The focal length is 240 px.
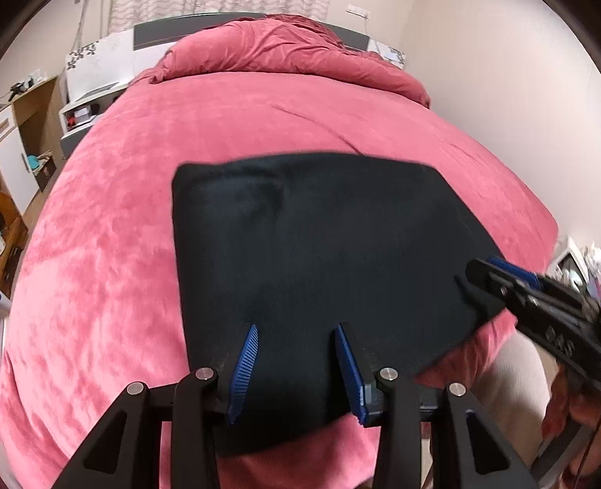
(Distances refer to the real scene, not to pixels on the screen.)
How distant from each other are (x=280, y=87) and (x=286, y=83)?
0.08m

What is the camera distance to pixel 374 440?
13.3cm

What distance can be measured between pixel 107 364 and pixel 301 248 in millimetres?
180

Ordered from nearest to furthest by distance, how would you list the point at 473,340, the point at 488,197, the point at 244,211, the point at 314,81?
1. the point at 244,211
2. the point at 473,340
3. the point at 488,197
4. the point at 314,81

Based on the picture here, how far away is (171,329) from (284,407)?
114 millimetres

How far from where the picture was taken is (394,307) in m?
0.14

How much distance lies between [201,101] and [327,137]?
0.35 m

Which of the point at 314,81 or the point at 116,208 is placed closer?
the point at 116,208

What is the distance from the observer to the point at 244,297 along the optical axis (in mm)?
128

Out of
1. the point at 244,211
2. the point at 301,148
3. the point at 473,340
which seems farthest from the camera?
the point at 301,148

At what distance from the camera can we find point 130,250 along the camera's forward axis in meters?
0.19

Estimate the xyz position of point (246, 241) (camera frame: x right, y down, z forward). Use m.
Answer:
(-0.034, -0.002, 0.149)

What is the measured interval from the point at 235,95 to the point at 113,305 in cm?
60.4

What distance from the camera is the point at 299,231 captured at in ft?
0.52

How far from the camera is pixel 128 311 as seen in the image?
15.8 cm

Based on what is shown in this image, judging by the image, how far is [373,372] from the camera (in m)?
0.07

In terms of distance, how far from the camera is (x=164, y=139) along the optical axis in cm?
34.0

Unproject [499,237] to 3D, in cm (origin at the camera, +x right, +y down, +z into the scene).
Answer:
(38.2, -2.3, 33.9)

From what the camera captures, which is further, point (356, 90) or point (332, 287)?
point (356, 90)

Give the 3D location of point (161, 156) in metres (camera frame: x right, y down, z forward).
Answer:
(-0.208, -0.137, 0.300)

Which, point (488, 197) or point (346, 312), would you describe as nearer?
point (346, 312)

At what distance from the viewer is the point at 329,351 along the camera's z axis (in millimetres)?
115

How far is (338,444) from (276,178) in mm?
214
